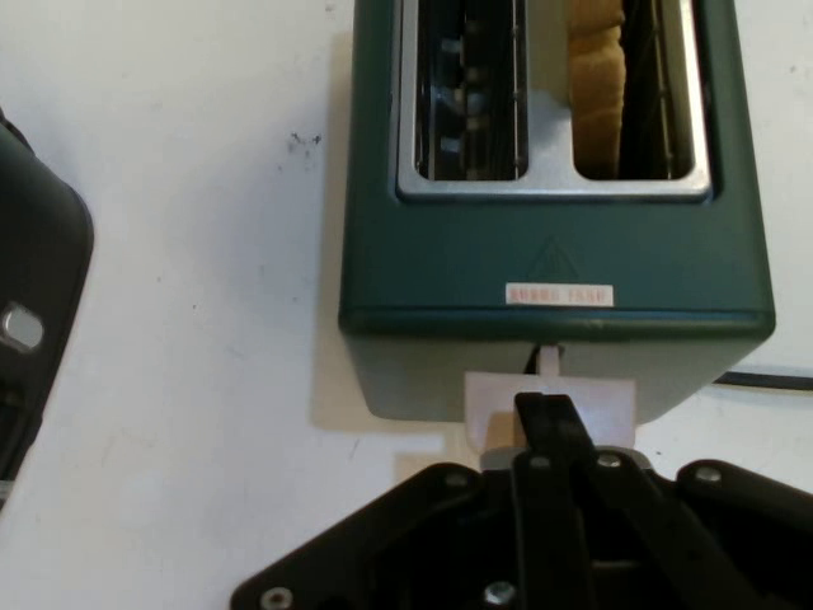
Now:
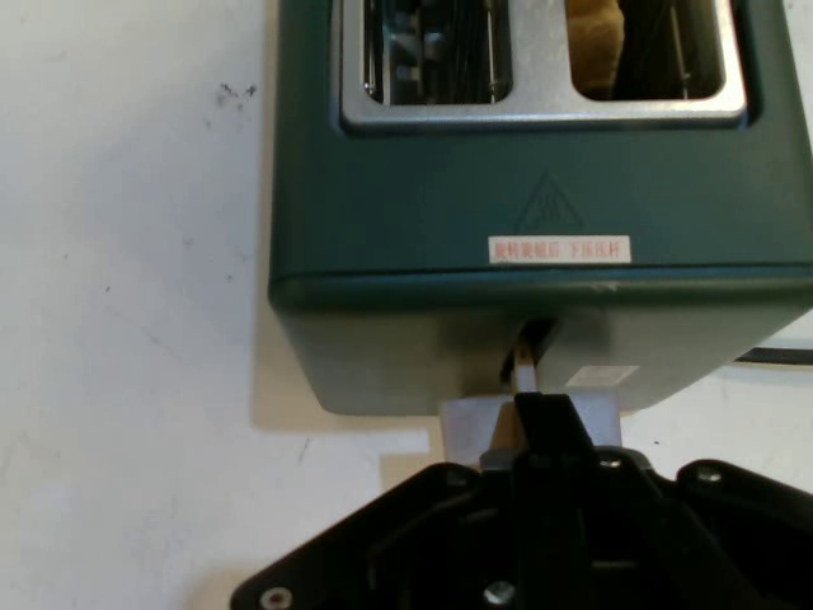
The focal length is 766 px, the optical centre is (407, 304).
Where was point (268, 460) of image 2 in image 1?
[324, 455]
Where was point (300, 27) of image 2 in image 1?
[367, 118]
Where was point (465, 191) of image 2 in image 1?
[489, 248]
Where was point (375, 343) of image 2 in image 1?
[417, 361]
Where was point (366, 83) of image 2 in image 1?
[417, 161]
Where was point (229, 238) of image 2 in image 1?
[295, 266]
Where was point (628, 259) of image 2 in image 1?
[611, 304]
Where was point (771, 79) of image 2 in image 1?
[732, 164]
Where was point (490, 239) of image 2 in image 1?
[507, 285]
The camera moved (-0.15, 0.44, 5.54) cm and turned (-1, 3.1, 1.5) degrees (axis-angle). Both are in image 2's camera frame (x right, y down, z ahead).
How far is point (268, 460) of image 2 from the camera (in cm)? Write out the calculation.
Same point in image 1: (324, 455)
Lens distortion: small
Corrected for the turn = (324, 455) rotated by (1, -3.1, -1.5) degrees = (286, 445)
Disparity in x = 286 - 268 = 18 px
Pixels from centre = 286 - 407 = -121 px
Depth = (focal length * move right - pixels from centre * move ahead) / disparity = (766 * (-0.15) - (-121) * 5.54) / 18 = (-114.9 - (-670.34)) / 18 = 555.44 / 18 = 30.9 cm
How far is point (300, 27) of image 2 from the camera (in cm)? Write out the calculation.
Same point in image 1: (367, 118)
Lens distortion: small
Corrected for the turn = (367, 118) rotated by (1, -3.1, -1.5) degrees = (320, 105)
Disparity in y = 105 - 27 = 78 px
Pixels from centre = 105 - 304 = -199 px
Depth = (focal length * move down - pixels from centre * move ahead) / disparity = (766 * 0.44 - (-199) * 5.54) / 78 = (337.04 - (-1102.46)) / 78 = 1439.5 / 78 = 18.5 cm
